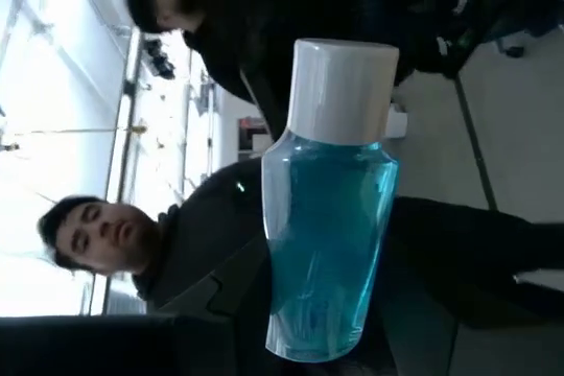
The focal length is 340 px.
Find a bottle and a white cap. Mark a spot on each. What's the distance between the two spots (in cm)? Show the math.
Bottle: at (328, 166), depth ~ 7.4 cm
White cap: at (345, 69), depth ~ 6.6 cm
Gap in the image plane ~ 1.9 cm
Depth gap = 7.4 - 6.6 = 0.8 cm
Distance = sqrt(gap in the image plane**2 + depth gap**2) = sqrt(1.9**2 + 0.8**2) = 2.1 cm
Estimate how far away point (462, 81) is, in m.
2.077
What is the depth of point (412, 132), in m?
2.862
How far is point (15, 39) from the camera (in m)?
2.556
